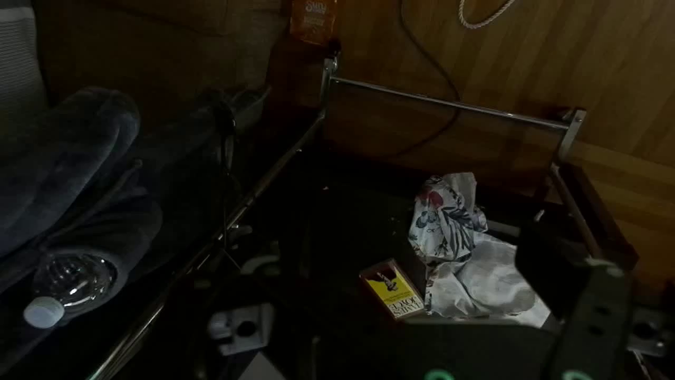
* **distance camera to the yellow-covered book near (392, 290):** 992 mm
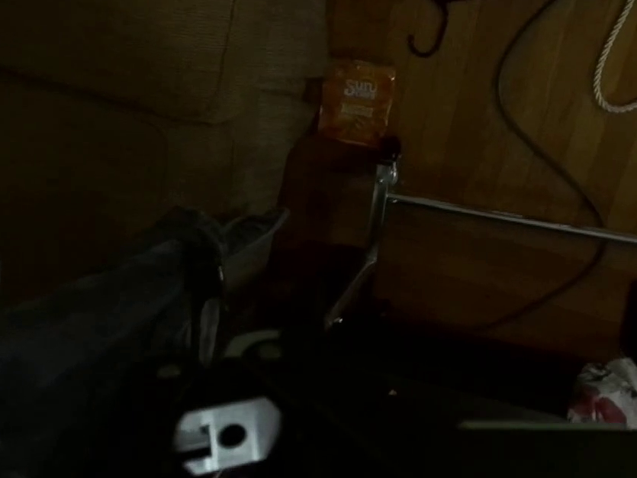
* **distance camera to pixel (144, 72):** 647 mm
